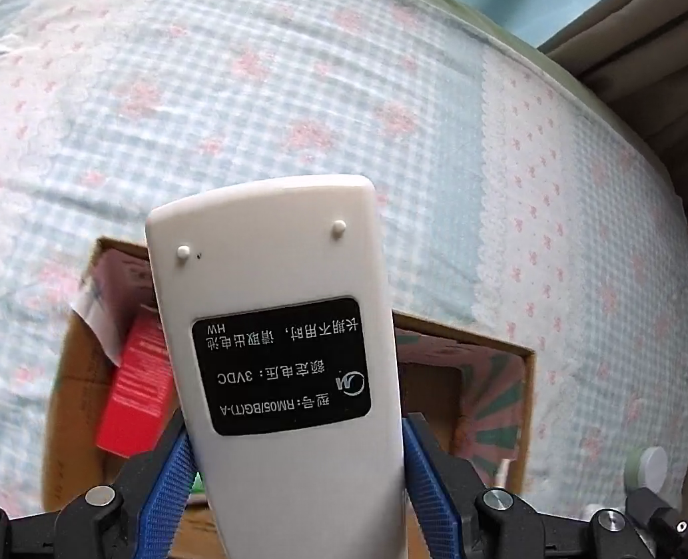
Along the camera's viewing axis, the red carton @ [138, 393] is 23.0 centimetres out.
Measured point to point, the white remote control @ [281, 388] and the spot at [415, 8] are 59.0 centimetres apart.
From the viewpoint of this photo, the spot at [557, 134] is 53.6 centimetres away.
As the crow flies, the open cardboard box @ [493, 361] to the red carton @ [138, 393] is 25.8 centimetres.
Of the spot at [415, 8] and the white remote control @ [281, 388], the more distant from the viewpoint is the spot at [415, 8].
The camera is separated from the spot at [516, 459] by 25.8 centimetres.
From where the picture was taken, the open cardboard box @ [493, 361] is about 30.0 centimetres away.
